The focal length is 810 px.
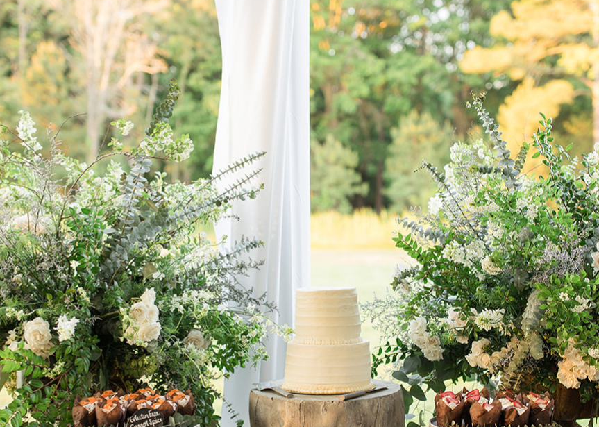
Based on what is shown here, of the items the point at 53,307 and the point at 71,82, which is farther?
the point at 71,82

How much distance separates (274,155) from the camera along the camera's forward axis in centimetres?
228

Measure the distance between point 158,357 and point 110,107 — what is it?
3583 mm

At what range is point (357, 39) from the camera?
5.19 meters

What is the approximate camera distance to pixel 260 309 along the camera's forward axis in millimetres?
2232

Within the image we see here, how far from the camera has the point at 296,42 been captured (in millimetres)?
2369

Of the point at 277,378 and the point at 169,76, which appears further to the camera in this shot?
the point at 169,76

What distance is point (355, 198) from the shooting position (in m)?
4.94

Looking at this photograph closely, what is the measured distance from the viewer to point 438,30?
511 centimetres

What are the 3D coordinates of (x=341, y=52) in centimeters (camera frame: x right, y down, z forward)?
(27, -101, 517)

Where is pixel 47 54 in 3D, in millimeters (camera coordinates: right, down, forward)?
(-1575, -992, 5186)

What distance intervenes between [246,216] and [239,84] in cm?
38

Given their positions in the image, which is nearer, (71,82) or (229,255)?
(229,255)

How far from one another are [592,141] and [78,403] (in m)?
3.63

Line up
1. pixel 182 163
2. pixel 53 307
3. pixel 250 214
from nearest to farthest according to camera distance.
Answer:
pixel 53 307
pixel 250 214
pixel 182 163

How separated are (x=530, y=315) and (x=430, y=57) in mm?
3542

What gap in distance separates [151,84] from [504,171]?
350 cm

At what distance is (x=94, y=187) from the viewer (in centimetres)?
197

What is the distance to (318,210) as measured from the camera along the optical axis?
4899 millimetres

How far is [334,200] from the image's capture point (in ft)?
16.1

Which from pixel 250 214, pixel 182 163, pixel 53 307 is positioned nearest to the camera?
pixel 53 307

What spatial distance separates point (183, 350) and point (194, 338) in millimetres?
58

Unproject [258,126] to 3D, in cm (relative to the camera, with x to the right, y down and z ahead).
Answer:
(-11, -24, 229)
